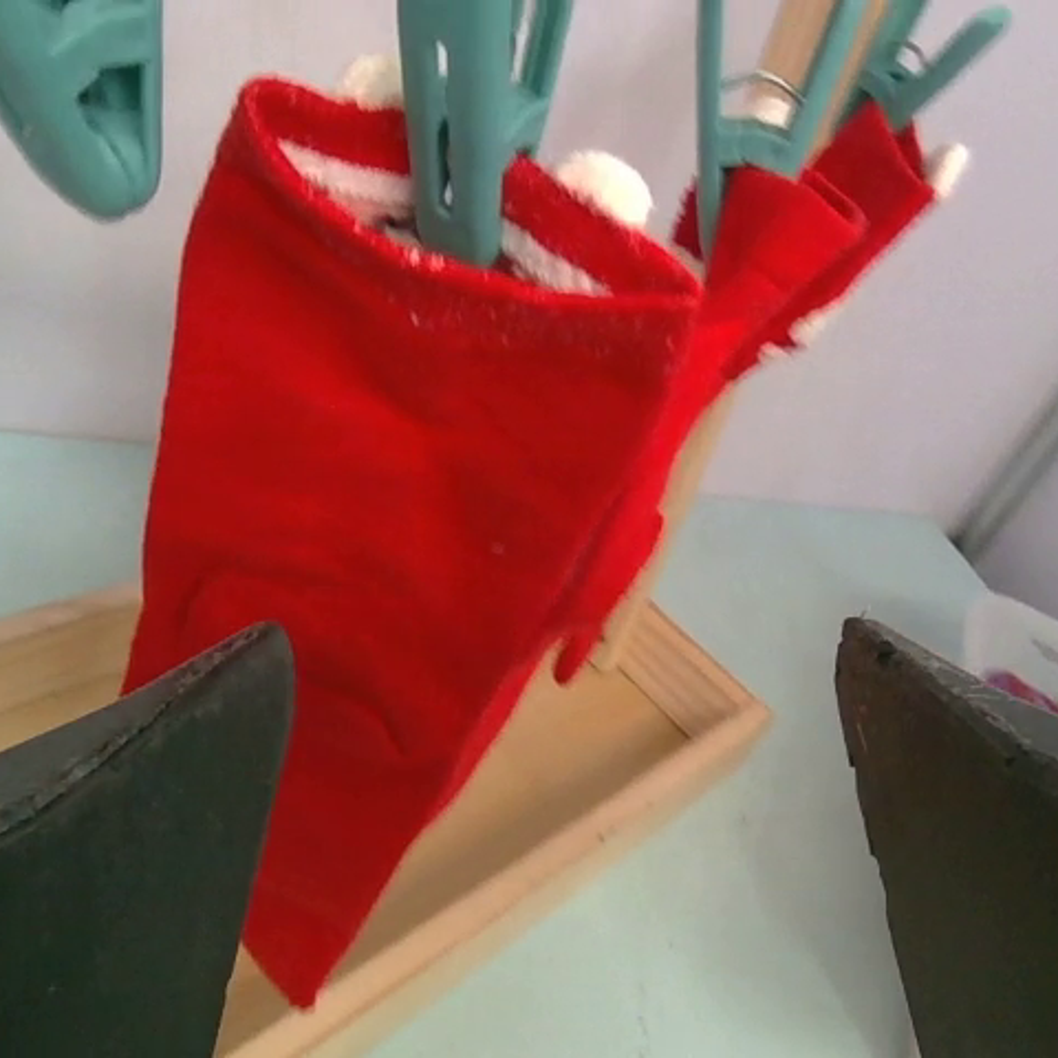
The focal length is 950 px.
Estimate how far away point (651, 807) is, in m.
0.471
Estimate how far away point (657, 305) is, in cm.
13.5
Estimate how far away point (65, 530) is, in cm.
53.6
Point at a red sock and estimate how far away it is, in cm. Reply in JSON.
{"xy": [411, 408], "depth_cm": 14.9}
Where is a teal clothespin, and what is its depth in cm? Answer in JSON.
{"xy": [60, 60], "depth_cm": 10.7}
